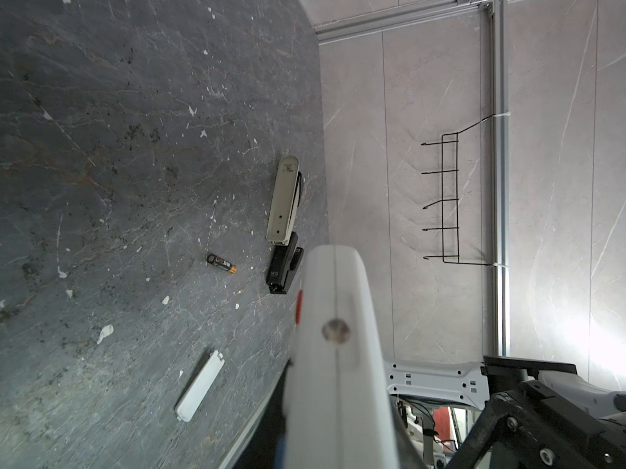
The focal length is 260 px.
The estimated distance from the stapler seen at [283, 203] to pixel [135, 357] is 28.0 centimeters.
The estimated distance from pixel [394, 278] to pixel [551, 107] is 58.8 centimeters.
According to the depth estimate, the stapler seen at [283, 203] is 45.1 centimeters from the camera.
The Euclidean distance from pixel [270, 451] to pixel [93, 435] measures 21.7 centimeters.
